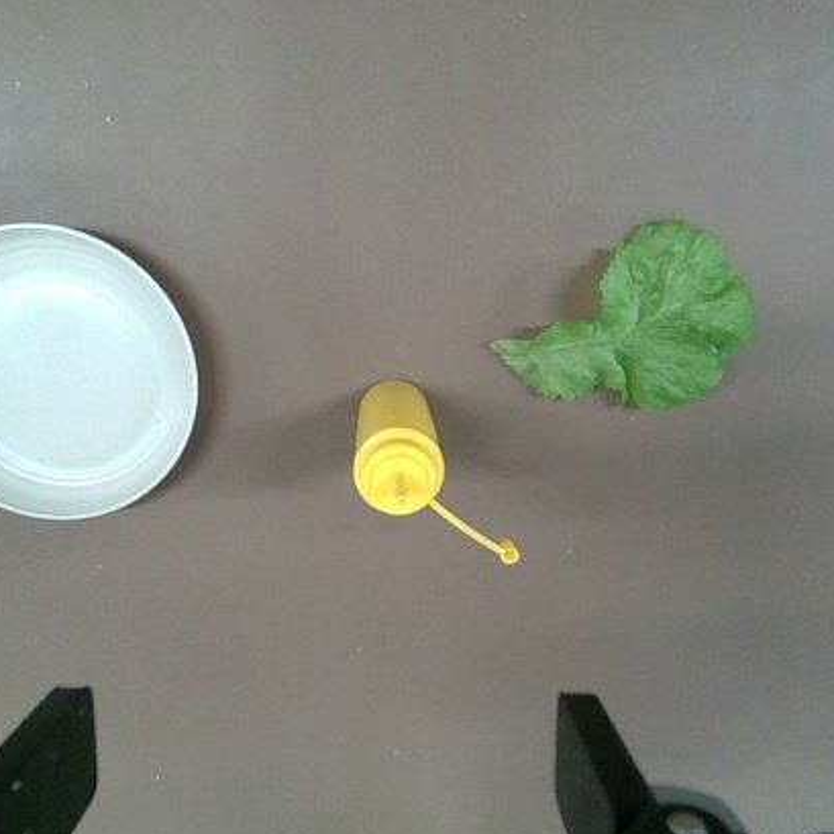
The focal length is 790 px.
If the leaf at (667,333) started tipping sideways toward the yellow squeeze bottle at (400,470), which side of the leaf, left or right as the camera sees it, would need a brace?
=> left
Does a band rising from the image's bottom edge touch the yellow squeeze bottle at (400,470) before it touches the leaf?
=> yes
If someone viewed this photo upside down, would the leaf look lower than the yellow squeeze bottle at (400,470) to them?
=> yes
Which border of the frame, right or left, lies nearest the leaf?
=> right
